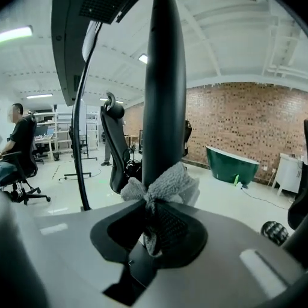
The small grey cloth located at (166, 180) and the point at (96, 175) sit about 203.6 cm from each other.
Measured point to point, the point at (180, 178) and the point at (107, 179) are 184.5 cm apart.
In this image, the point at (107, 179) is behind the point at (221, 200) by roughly 48.3 cm.
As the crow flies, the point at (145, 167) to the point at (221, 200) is 161.4 cm.
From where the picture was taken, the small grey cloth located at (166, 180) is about 10.2 cm away.
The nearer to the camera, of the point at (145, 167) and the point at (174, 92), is the point at (174, 92).
